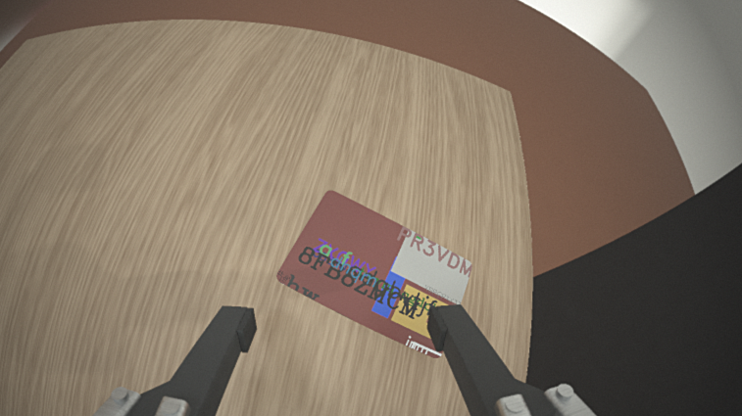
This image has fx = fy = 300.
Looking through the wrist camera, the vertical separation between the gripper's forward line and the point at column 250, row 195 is 3.1 cm up.
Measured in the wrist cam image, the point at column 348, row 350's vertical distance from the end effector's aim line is 3.0 cm down.
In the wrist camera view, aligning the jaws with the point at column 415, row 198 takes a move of 4.0 cm to the right and 2.7 cm up.
